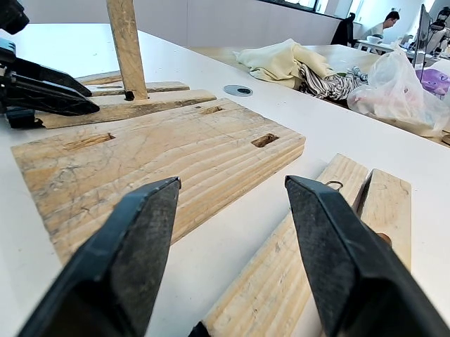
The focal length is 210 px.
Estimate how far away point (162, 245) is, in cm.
8.2
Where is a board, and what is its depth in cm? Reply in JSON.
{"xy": [221, 147], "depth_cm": 20.8}
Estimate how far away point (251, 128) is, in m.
0.249
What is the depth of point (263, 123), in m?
0.264
